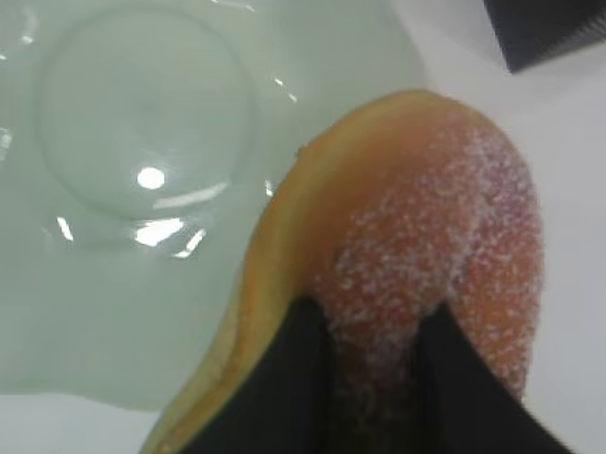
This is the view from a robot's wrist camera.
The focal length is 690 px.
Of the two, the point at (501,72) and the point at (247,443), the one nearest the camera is the point at (247,443).
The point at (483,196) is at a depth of 4.7 inches.
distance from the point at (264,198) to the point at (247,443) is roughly 8.6 inches
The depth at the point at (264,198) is 11.6 inches.
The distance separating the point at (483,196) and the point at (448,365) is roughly 1.4 inches.
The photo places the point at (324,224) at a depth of 4.4 inches.
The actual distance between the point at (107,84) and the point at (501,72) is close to 6.7 inches.
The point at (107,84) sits 11.7 inches from the camera.
